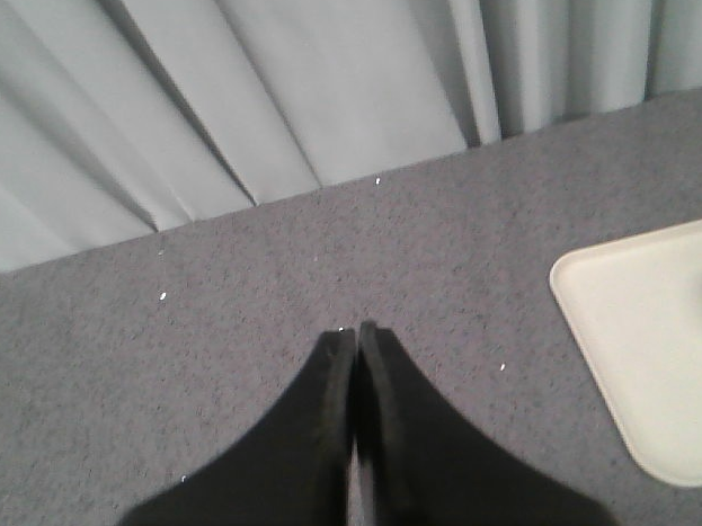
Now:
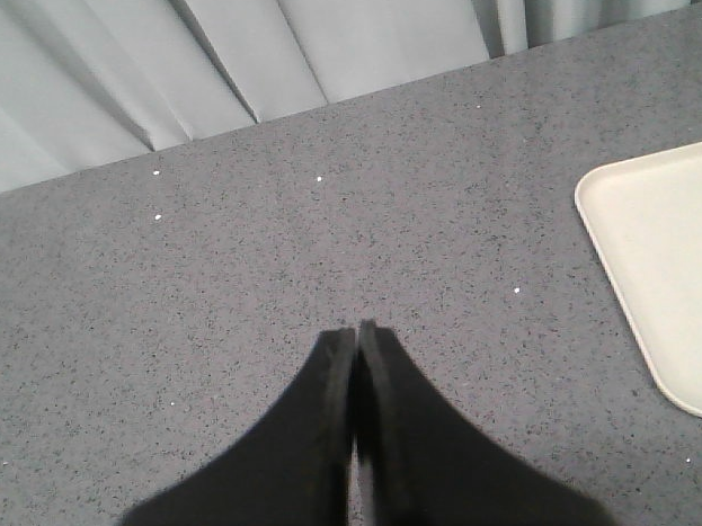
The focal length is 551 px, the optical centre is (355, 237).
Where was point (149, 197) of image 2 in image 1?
[154, 277]
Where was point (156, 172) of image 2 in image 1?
[160, 252]
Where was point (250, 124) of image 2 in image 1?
[249, 206]
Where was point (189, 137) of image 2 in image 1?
[191, 219]
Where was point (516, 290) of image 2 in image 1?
[502, 366]
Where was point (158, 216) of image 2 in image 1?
[163, 295]
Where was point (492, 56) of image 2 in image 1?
[470, 146]
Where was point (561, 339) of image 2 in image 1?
[545, 414]
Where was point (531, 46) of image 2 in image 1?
[504, 137]
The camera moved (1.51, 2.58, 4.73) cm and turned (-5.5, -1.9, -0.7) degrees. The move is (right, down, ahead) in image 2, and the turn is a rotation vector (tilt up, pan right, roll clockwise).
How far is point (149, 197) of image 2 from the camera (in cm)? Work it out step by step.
Same point in image 1: (154, 277)
Lens distortion: small
With the camera's turn undone = (154, 277) rotated by (5.5, 1.9, 0.7) degrees = (175, 222)
Disparity in x = 175 - 149 = 26 px
Pixels from centre = 175 - 355 = -180 px
Depth = (focal length · move right - pixels from centre · move ahead) / disparity = (551 · 1.51 - (-180) · 4.73) / 26 = (832.01 - (-851.4)) / 26 = 1683.41 / 26 = 64.7 cm
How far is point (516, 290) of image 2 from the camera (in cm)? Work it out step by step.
Same point in image 1: (502, 366)
Lens distortion: small
With the camera's turn undone = (502, 366) rotated by (5.5, 1.9, 0.7) degrees = (518, 314)
Disparity in y = 314 - 290 = 24 px
Pixels from centre = 314 - 237 = 77 px
Depth = (focal length · move down - pixels from centre · move ahead) / disparity = (551 · 2.58 - 77 · 4.73) / 24 = (1421.58 - 364.21) / 24 = 1057.37 / 24 = 44.1 cm
